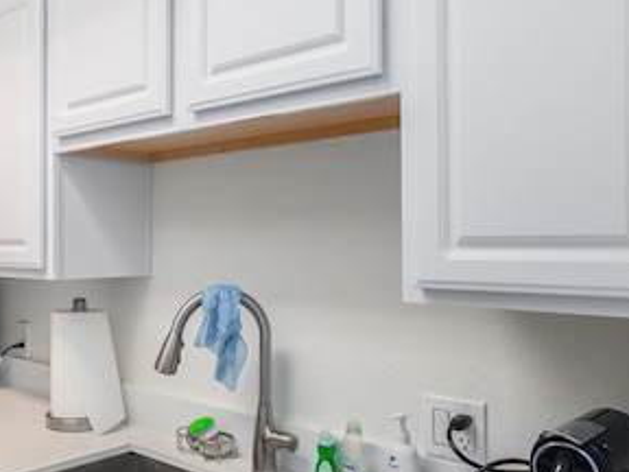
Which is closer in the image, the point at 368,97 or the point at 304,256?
the point at 368,97

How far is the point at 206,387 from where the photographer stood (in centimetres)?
167

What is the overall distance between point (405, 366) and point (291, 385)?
290 mm

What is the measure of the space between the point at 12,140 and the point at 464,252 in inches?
48.5

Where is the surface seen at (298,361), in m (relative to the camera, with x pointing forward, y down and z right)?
(1.50, 0.27, -0.04)

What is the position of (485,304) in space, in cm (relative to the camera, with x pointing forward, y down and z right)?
(97, 9, 23)

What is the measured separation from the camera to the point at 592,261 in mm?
877

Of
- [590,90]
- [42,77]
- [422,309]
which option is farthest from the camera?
[42,77]

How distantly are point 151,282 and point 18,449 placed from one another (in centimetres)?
53

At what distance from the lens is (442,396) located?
1.29m

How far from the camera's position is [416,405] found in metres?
1.33

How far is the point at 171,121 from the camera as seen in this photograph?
1.33 meters

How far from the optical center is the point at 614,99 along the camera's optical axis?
0.86 m

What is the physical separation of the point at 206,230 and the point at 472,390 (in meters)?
0.75

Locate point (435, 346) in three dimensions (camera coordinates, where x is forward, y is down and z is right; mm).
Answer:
(1307, 203, 216)

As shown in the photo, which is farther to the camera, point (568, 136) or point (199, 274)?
point (199, 274)

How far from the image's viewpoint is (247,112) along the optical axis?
122 centimetres

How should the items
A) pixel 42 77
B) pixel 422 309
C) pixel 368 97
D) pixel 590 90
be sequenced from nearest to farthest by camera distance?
pixel 590 90, pixel 368 97, pixel 422 309, pixel 42 77

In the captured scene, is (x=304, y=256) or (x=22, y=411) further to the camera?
(x=22, y=411)

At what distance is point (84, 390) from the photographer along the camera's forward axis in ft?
5.57

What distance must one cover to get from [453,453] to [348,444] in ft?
0.63

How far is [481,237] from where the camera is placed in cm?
96

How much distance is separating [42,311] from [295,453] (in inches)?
43.4
